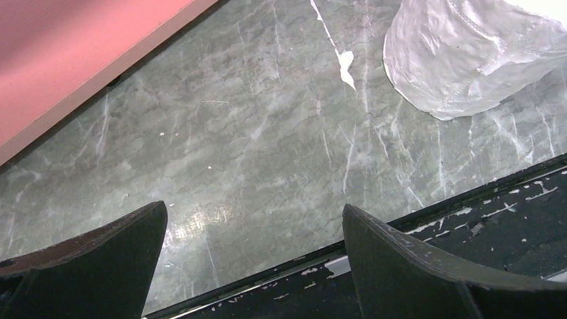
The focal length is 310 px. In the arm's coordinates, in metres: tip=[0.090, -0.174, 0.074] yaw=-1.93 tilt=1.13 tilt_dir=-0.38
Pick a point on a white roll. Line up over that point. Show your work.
White roll: pixel (471, 48)
Going straight down, the gripper lands at: (251, 222)
Offset right in the picture ≈ 0.115 m
Offset up in the picture ≈ 0.087 m
Picture right, in the arm's axes = (cos(yaw), sin(yaw)) = (cos(-1.93), sin(-1.93)) = (-0.352, -0.936)
Picture up, in the arm's axes = (-sin(yaw), cos(yaw)) = (0.936, -0.352)
Move = offset right · picture right + offset up · picture up = 0.115 · (-0.352, -0.936) + 0.087 · (0.936, -0.352) = (0.041, -0.138) m
New position = tip + move = (0.090, -0.174) + (0.041, -0.138) = (0.131, -0.312) m
Length of the move = √(0.041² + (-0.138)²) = 0.144 m
Lined up before moving (within 0.02 m)? 0.144 ≥ 0.02, so no
